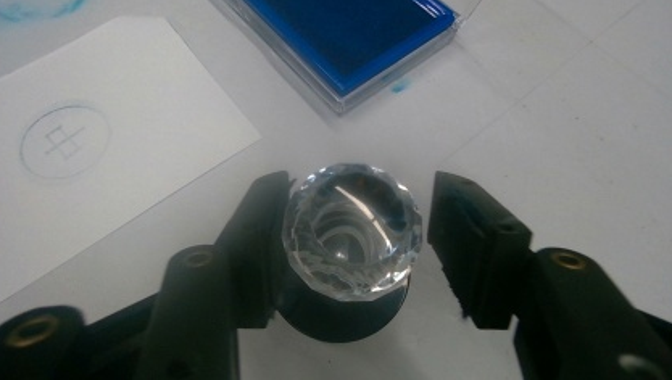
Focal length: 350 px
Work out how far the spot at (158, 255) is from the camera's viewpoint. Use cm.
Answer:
Looks like 14.5 cm.
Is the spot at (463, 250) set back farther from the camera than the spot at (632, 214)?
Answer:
nope
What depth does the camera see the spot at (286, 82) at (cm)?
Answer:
That's 18.4 cm.
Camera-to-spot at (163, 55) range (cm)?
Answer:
That's 18.4 cm.
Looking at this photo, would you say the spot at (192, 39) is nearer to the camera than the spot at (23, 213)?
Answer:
nope
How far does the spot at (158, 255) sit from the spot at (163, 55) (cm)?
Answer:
Just about 10.7 cm.
